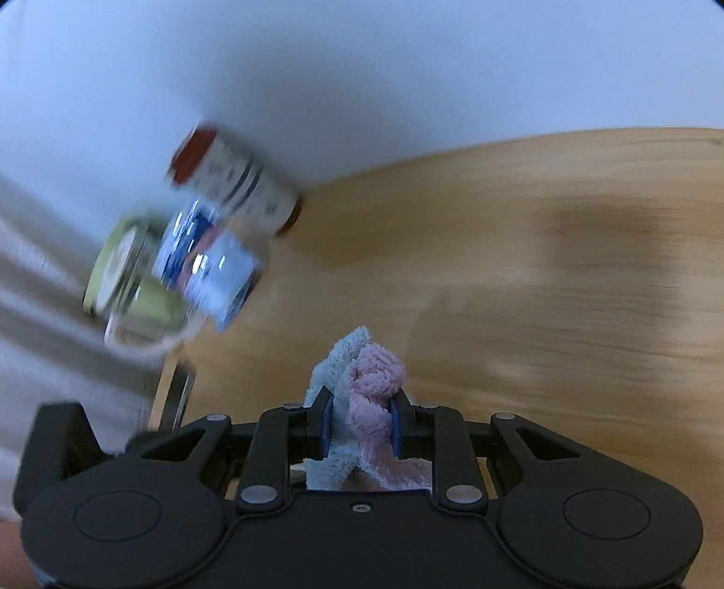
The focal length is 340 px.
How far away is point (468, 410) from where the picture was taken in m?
0.221

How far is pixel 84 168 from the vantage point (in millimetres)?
558

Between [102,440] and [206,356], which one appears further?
[102,440]

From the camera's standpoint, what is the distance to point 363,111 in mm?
315

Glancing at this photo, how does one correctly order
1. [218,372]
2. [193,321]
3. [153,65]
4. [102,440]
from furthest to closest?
[102,440] → [193,321] → [218,372] → [153,65]

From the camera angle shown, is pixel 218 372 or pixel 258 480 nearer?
pixel 258 480

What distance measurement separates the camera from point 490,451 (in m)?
0.087

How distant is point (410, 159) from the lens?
36.4cm

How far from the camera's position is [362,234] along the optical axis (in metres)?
0.365

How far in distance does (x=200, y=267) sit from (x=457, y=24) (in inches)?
16.63

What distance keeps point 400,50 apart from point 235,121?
9.13 inches

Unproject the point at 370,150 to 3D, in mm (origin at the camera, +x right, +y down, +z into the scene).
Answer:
(10, -163, 373)

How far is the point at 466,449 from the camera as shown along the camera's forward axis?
0.072 m

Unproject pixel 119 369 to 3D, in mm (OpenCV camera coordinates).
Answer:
(-879, 261, 1023)

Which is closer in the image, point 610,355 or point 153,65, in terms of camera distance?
point 610,355

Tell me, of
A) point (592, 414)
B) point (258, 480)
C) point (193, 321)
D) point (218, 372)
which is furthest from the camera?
point (193, 321)

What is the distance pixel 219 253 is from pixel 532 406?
16.30 inches

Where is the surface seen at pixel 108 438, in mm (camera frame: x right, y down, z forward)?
(-940, 519, 960)

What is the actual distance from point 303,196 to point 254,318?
0.611 feet

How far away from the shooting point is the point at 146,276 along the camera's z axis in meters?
0.483

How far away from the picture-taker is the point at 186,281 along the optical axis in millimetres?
464

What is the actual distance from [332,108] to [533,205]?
216 millimetres

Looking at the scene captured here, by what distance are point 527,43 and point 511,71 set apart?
3.2 centimetres
